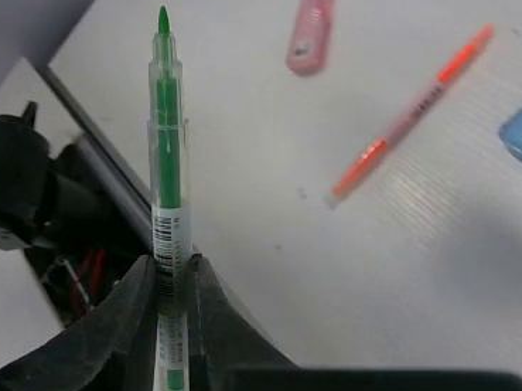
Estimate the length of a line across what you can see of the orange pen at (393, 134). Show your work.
Real size ≈ 14.1 cm
Edge pixels: (332, 199), (493, 30)
Apparent size = √((493 − 332)² + (199 − 30)²) = 233 px
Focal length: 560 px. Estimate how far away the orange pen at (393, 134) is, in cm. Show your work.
Depth = focal length × real size ÷ apparent size = 560 × 14.1 ÷ 233 = 33.9 cm
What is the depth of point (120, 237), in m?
0.465
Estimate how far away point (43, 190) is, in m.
0.411
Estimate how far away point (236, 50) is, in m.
0.465
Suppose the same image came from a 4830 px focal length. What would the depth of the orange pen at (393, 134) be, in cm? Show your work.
Depth = focal length × real size ÷ apparent size = 4830 × 14.1 ÷ 233 = 292.3 cm
